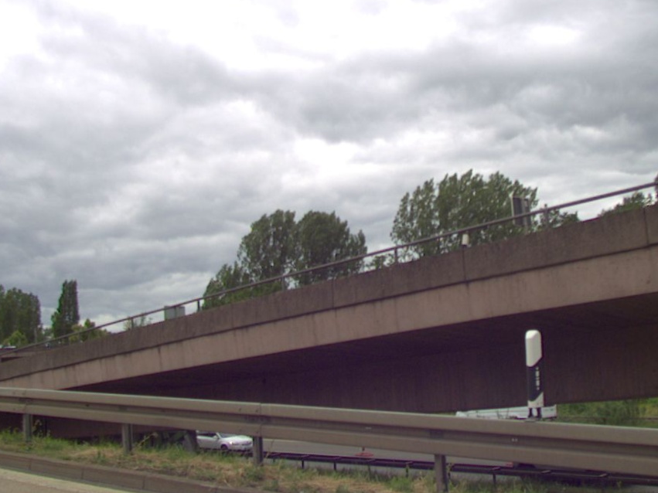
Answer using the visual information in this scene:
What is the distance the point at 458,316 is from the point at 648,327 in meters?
4.40

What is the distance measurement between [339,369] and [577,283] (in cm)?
922

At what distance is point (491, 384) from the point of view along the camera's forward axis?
665 inches

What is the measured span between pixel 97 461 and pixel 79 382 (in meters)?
13.7

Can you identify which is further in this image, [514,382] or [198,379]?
[198,379]

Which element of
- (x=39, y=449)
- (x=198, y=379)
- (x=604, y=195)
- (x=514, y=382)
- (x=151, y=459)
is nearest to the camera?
(x=604, y=195)

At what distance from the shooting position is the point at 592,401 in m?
15.4

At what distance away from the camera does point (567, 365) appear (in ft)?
51.8

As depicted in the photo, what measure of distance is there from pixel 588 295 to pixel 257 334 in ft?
24.0

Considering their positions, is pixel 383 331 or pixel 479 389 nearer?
pixel 383 331

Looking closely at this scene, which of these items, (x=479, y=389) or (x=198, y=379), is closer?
(x=479, y=389)

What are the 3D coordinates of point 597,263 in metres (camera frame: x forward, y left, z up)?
(11.41, -3.96, -0.25)

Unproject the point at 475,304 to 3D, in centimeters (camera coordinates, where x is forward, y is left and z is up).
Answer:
(1269, -243, -94)

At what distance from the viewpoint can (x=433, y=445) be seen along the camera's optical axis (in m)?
39.6

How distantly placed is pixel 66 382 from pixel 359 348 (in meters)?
10.6

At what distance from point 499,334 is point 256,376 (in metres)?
8.03

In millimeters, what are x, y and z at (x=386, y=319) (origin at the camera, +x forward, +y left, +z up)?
(13911, -1062, -1295)

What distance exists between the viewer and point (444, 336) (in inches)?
580

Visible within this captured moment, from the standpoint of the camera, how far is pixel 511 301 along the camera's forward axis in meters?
12.3

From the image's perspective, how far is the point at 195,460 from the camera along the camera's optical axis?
37.3 m

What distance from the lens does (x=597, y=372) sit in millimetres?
15351

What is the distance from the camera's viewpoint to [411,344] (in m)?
15.5

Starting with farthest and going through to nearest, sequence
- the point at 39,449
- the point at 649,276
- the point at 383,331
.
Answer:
1. the point at 39,449
2. the point at 383,331
3. the point at 649,276
